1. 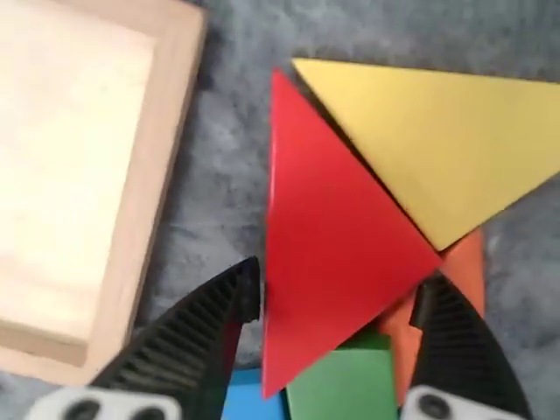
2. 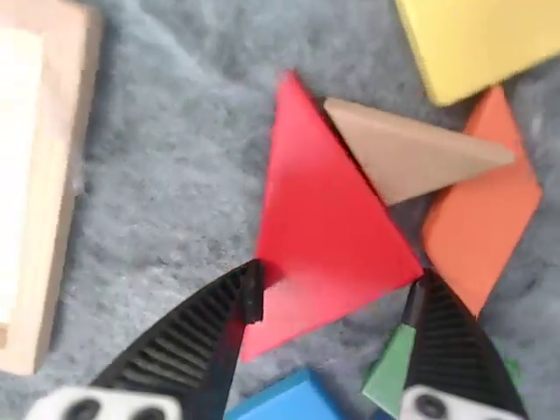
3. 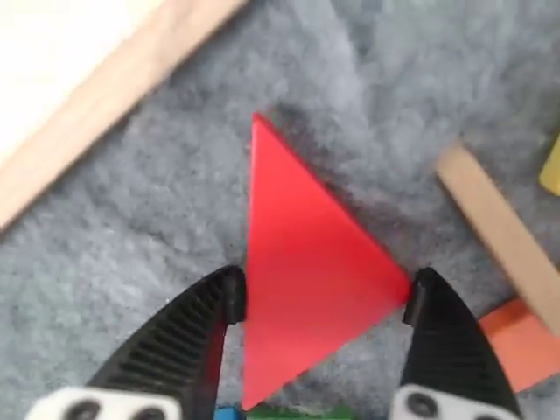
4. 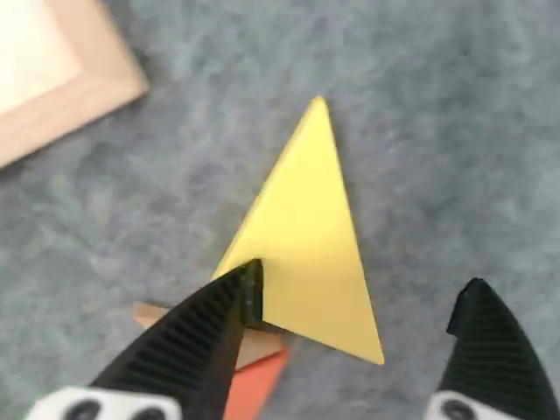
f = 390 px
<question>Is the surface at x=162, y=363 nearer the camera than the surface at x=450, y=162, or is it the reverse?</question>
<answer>The surface at x=162, y=363</answer>
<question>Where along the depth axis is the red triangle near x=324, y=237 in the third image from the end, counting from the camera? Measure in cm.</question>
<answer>Around 11.6 cm</answer>
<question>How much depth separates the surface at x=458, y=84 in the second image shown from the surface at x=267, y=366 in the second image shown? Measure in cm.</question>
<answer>Around 4.3 cm</answer>
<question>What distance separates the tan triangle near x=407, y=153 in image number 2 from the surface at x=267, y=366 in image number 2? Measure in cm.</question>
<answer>Around 9.1 cm</answer>
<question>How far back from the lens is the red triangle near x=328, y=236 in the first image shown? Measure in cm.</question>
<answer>Around 10.8 cm</answer>
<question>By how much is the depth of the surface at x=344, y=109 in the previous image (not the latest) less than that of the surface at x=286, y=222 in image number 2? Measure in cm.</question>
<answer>2.4 cm</answer>
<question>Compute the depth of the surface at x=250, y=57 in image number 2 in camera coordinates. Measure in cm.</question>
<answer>Around 10.7 cm</answer>
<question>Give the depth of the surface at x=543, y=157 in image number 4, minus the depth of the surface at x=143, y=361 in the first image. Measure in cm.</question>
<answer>5.2 cm</answer>
